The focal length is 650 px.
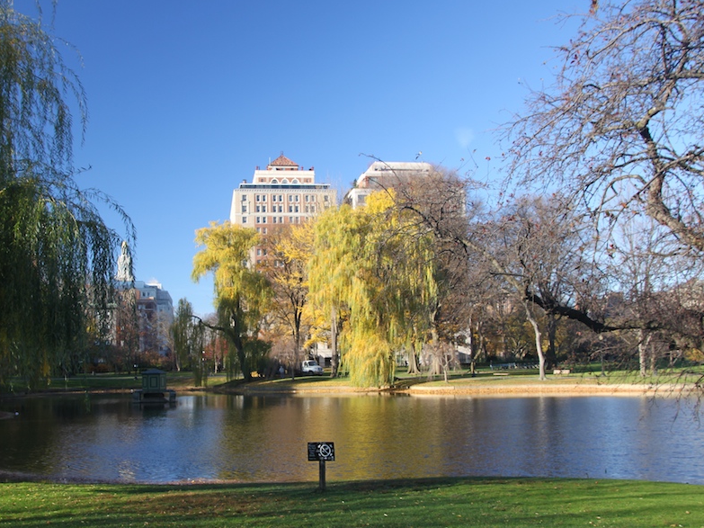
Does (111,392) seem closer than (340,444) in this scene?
No

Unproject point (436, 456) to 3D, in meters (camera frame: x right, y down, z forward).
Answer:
(2.13, 4.88, 16.45)

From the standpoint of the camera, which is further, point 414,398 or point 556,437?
point 414,398

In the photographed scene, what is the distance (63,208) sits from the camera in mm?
8128

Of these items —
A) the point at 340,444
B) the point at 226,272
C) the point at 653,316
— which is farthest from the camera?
the point at 226,272

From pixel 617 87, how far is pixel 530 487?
6874 millimetres

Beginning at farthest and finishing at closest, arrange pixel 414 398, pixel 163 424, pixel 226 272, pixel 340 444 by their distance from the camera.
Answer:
pixel 226 272 > pixel 414 398 > pixel 163 424 > pixel 340 444

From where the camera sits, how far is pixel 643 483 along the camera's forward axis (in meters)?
11.3

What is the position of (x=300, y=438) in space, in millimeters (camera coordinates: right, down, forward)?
(-1634, 5546, 20441)

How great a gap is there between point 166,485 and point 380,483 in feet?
13.0

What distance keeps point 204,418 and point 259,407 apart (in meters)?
4.99

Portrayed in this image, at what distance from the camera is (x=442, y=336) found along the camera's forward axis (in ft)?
134

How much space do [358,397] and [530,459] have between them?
65.9 ft

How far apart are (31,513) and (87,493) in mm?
2075

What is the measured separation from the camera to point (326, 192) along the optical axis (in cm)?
4690

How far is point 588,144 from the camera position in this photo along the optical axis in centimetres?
699

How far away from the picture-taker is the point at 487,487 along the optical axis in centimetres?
1070

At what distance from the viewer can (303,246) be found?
49383 mm

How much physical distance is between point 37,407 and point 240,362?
13588mm

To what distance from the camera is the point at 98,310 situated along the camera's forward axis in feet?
28.2

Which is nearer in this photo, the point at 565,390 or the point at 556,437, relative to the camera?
the point at 556,437

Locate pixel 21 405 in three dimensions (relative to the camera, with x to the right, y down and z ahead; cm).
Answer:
(-2048, 874, 3899)

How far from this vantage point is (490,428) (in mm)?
21164
